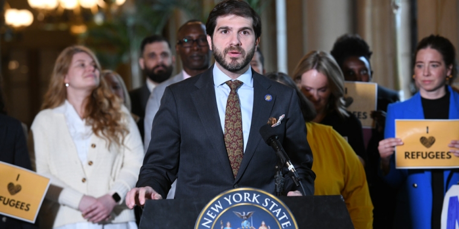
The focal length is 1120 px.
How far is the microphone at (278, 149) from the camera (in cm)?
467.5
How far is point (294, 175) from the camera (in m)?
4.55
